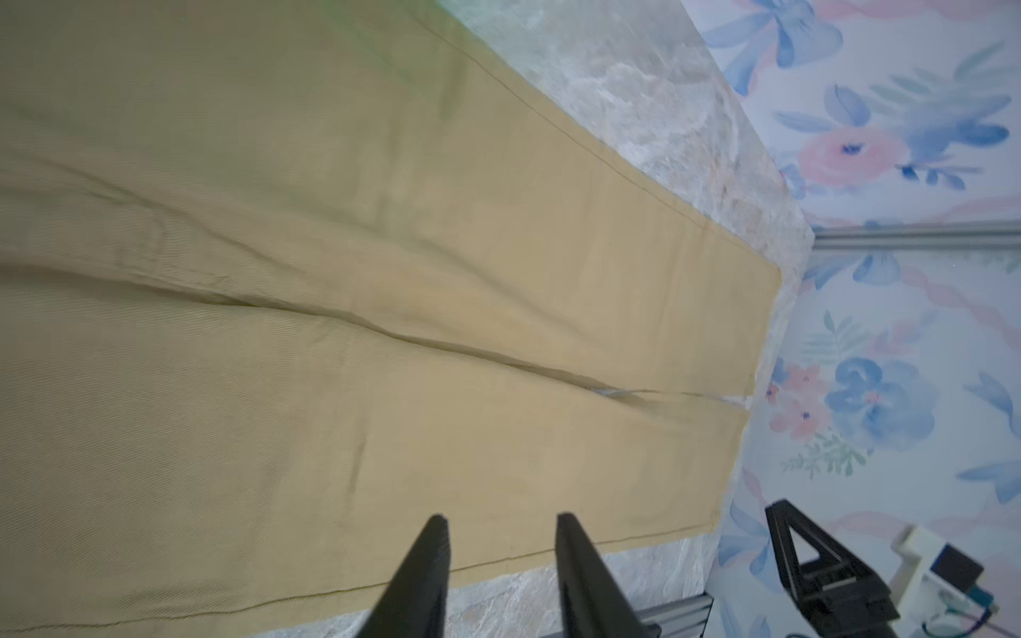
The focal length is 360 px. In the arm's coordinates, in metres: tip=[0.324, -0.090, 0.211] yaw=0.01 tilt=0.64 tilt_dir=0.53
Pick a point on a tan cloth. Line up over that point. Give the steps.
Tan cloth: pixel (310, 220)
Going straight down, the gripper lands at: (355, 361)
Gap right in the image ≈ -0.022 m
Gap up in the image ≈ 0.090 m
Image right, in the arm's axes = (cos(yaw), sin(yaw)) = (cos(0.01), sin(0.01)) = (1.000, 0.010)
Image up, in the arm's axes = (-sin(yaw), cos(yaw)) = (-0.010, 1.000)
Move = gap right × image right + gap up × image up = -0.022 × (1.000, 0.010) + 0.090 × (-0.010, 1.000) = (-0.023, 0.090) m
New position = tip + move = (0.324, -0.090) + (-0.023, 0.090) = (0.301, 0.000) m
Length of the move = √((-0.023)² + 0.090²) = 0.093 m
Lined up already (within 0.02 m)? 0.093 ≥ 0.02, so no
